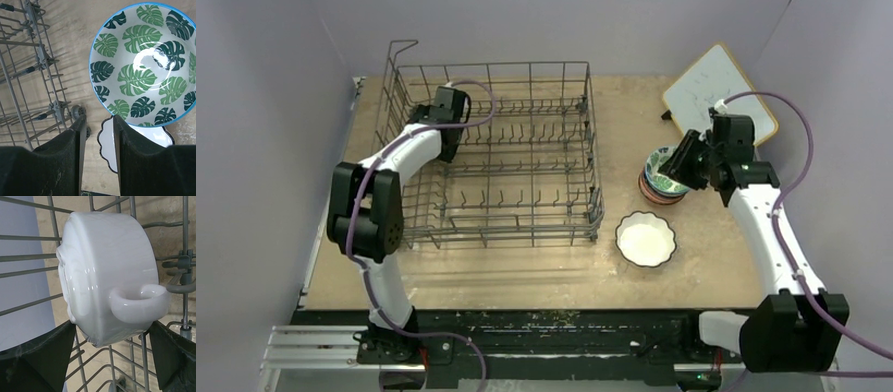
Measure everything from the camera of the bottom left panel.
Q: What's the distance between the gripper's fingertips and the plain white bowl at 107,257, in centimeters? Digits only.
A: 7.6
